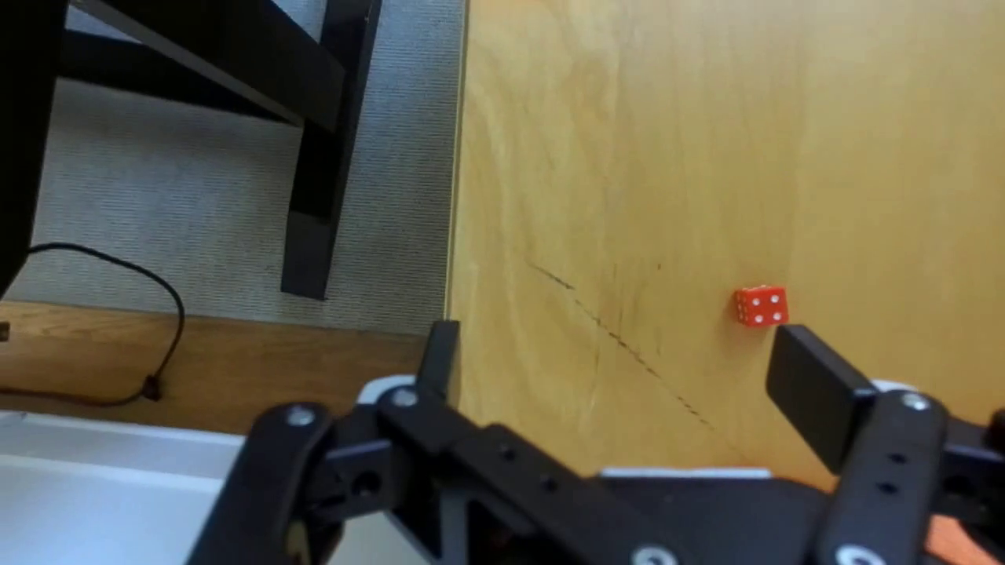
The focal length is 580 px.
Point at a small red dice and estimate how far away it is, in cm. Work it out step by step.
Pixel: (762, 304)
Edge pixels: (759, 287), (764, 326)
Apparent size = √((764 - 759)² + (326 - 287)²) = 39 px
True size ≈ 1.6 cm
Distance from the camera = focal length × true size / apparent size = 580 × 1.6 / 39 = 23.8 cm
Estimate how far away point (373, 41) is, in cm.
99.7
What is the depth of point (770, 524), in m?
0.085
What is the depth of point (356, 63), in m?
0.949
